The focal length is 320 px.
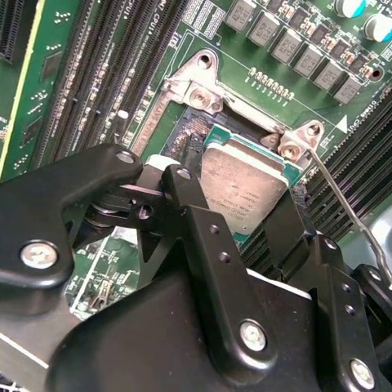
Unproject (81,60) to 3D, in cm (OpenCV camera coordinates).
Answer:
(-4.5, -5.3, 13.0)

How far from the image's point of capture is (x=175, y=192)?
10.2 centimetres

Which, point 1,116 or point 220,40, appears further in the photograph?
point 1,116

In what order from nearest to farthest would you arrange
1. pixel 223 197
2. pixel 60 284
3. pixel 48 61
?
pixel 60 284
pixel 48 61
pixel 223 197

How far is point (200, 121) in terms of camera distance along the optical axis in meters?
0.140

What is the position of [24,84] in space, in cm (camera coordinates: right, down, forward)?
(-5.5, -3.6, 10.7)

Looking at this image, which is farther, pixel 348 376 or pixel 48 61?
pixel 48 61

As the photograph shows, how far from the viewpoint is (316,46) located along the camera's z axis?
0.121m

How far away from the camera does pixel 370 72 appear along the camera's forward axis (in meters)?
0.124

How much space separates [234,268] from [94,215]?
0.167ft

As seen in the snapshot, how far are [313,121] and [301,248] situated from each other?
57mm

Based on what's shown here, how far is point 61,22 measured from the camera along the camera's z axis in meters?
0.110

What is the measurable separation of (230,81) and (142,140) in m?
0.048

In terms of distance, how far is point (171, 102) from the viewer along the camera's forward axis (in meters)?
0.139

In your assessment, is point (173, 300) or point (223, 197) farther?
point (223, 197)

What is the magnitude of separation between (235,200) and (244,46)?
63mm

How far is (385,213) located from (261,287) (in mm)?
117

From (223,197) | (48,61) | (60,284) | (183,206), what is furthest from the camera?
(223,197)

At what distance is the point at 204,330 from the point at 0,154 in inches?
5.61

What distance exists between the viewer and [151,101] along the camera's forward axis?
14.0cm

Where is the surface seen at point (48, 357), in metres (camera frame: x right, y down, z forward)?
(-0.025, 0.028, 0.057)

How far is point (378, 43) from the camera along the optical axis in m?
0.119

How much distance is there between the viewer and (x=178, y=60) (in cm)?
12.9
